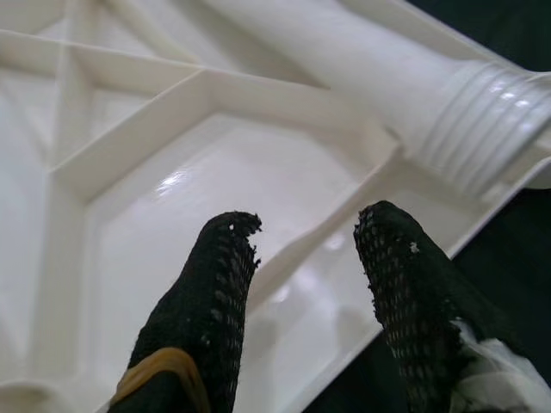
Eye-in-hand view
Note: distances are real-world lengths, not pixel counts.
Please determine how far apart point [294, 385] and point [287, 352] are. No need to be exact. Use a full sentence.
The vector from point [294, 385] to point [287, 352] has a length of 13 mm.
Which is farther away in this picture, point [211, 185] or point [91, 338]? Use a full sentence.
Of the two, point [211, 185] and point [91, 338], the farther is point [211, 185].
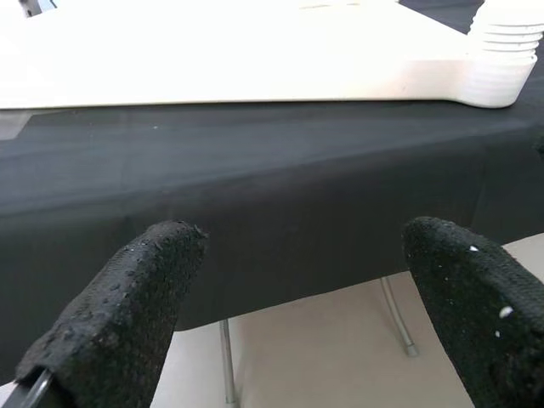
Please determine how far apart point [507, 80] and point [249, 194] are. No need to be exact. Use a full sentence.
The vector from point [507, 80] to point [249, 194] has a length of 213 mm.
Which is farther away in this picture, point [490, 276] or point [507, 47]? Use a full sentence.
Of the two, point [490, 276] and point [507, 47], the farther is point [507, 47].
